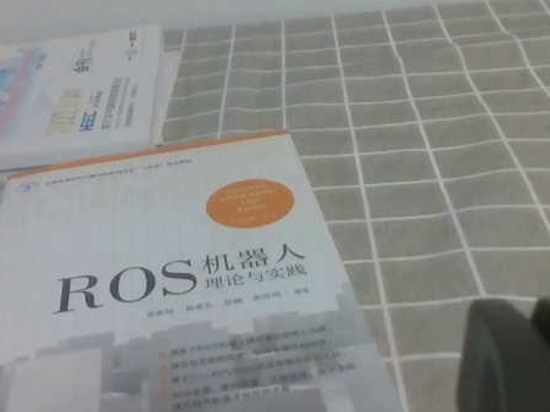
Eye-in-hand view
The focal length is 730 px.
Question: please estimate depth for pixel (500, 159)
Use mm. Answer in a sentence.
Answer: Pixel (500, 159) sits about 478 mm away.

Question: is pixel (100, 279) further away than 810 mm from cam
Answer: No.

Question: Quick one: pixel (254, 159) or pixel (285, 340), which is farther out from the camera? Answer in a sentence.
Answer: Pixel (254, 159) is further.

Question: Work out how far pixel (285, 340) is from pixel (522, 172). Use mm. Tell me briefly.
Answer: approx 214 mm

